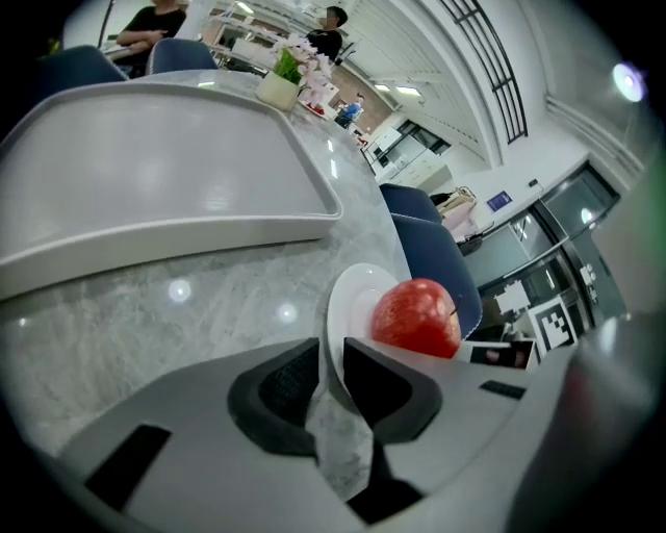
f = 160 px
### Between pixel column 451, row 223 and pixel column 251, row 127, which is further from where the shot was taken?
Pixel column 451, row 223, I'd say.

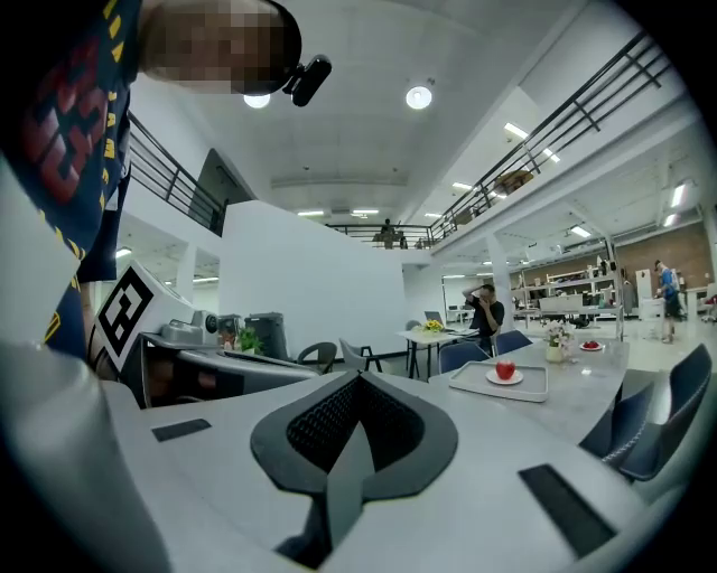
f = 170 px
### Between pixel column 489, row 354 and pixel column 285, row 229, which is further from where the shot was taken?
Pixel column 285, row 229, I'd say.

